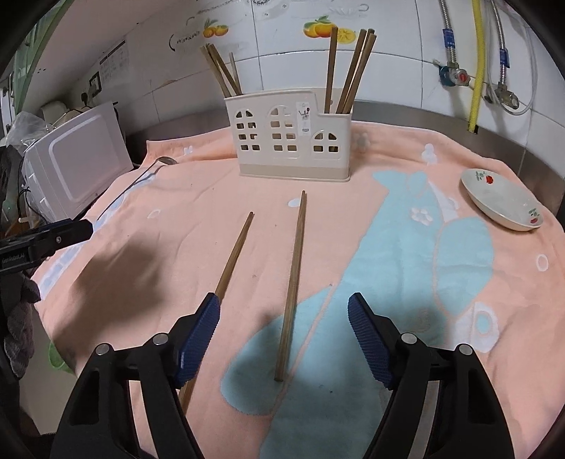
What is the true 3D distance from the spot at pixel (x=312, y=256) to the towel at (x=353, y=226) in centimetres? Roughly 6.8 cm in a straight line.
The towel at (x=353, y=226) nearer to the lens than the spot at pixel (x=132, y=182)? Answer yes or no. yes
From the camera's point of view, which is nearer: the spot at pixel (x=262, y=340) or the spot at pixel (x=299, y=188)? Looks like the spot at pixel (x=262, y=340).
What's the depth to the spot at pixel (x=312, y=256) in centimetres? The depth is 21.2 cm.
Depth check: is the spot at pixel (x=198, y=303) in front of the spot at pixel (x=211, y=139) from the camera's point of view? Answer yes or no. yes
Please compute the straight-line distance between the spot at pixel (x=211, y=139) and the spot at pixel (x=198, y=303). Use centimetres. Straight line: 41.0 cm.
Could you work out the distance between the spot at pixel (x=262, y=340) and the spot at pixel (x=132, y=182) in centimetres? My estimate is 46.0 cm.
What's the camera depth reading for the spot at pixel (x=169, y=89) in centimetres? The depth is 41.2 cm.
